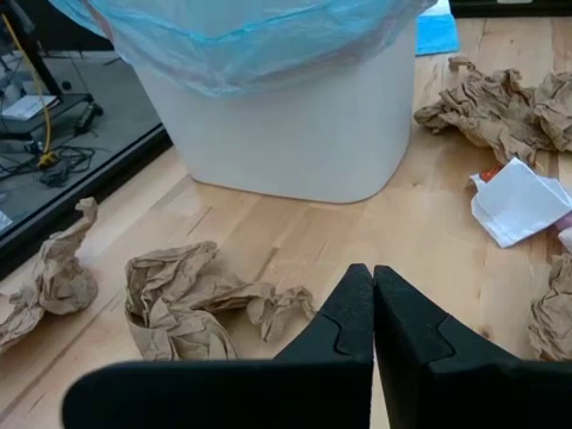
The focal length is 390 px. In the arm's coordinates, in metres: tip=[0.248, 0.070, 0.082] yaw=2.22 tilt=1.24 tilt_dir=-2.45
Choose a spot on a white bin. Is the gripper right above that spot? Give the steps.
White bin: at (305, 142)
Going straight down, the gripper lands at: (389, 424)
Offset right in the picture ≈ -0.040 m
Offset up in the picture ≈ 0.166 m
Picture right, in the arm's axes = (cos(yaw), sin(yaw)) = (cos(2.22), sin(2.22)) = (-0.605, 0.797)
Picture up, in the arm's axes = (-sin(yaw), cos(yaw)) = (-0.797, -0.605)
Move = offset right * picture right + offset up * picture up = -0.040 * (-0.605, 0.797) + 0.166 * (-0.797, -0.605) = (-0.108, -0.132) m
Goal = tip + move = (0.248, 0.070) + (-0.108, -0.132) = (0.140, -0.062) m
Length of the move = sqrt((-0.108)^2 + (-0.132)^2) = 0.171 m
Lined up (within 0.02 m)? 0.171 >= 0.02, so no
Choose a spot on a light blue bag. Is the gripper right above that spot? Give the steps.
Light blue bag: at (228, 47)
Going straight down, the gripper lands at: (389, 424)
Offset right in the picture ≈ -0.068 m
Offset up in the picture ≈ 0.144 m
Picture right, in the arm's axes = (cos(yaw), sin(yaw)) = (cos(2.22), sin(2.22)) = (-0.605, 0.797)
Picture up, in the arm's axes = (-sin(yaw), cos(yaw)) = (-0.797, -0.605)
Move = offset right * picture right + offset up * picture up = -0.068 * (-0.605, 0.797) + 0.144 * (-0.797, -0.605) = (-0.074, -0.141) m
Goal = tip + move = (0.248, 0.070) + (-0.074, -0.141) = (0.174, -0.071) m
Length of the move = sqrt((-0.074)^2 + (-0.141)^2) = 0.159 m
Lined up (within 0.02 m)? 0.159 >= 0.02, so no
